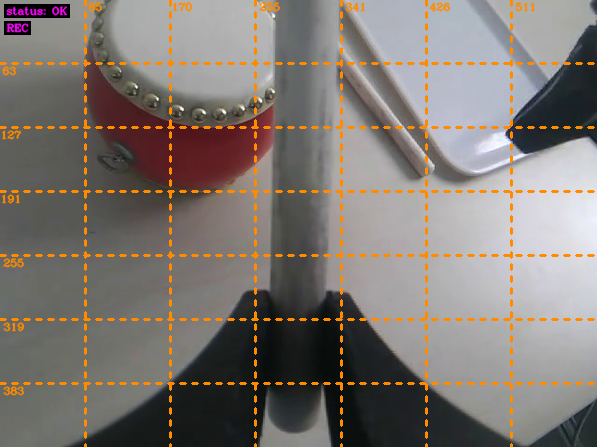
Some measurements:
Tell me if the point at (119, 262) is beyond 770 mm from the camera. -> No.
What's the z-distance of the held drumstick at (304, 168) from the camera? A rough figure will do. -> Roughly 99 mm.
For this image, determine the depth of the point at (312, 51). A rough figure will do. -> Roughly 94 mm.
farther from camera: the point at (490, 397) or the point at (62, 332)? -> The point at (490, 397).
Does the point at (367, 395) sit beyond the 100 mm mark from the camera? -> No.
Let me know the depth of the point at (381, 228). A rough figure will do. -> Roughly 383 mm.
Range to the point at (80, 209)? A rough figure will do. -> Roughly 326 mm.
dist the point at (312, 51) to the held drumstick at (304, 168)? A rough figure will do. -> Roughly 24 mm.
